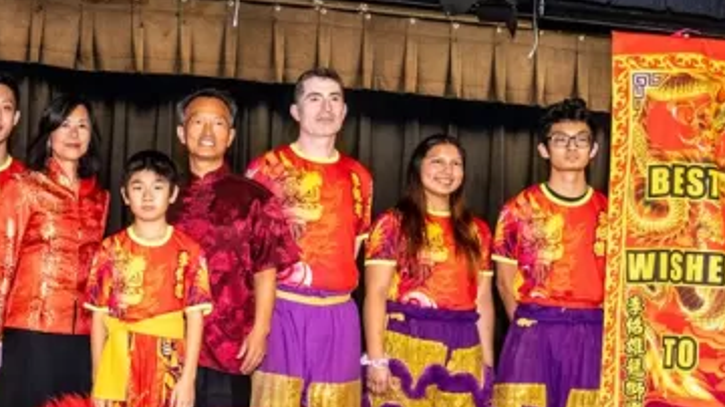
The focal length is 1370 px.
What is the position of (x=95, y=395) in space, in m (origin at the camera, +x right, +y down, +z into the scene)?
(-0.82, 0.59, 4.15)

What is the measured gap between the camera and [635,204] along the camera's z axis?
15.1 ft

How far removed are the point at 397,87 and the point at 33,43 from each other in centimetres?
206

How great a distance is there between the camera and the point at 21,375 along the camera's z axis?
4739 millimetres

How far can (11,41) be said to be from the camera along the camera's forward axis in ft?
22.8

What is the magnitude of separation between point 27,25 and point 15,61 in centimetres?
21

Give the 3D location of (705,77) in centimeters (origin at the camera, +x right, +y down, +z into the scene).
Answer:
(111, -41, 466)

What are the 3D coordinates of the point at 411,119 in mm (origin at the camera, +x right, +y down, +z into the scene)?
(297, -516, 8567)

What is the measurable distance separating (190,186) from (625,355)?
5.03ft

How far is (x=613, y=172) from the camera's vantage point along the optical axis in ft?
15.1

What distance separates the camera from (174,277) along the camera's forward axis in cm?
421

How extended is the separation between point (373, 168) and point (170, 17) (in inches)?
72.2

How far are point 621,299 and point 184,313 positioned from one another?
1.42 m

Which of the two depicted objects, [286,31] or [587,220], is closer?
[587,220]

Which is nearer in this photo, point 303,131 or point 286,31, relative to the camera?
point 303,131

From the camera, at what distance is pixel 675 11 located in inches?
258

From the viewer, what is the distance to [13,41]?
6.96 m

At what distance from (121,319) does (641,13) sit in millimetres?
3762

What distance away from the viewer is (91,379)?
4776 mm

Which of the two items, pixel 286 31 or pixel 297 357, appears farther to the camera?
pixel 286 31

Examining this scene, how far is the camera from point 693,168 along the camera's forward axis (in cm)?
464
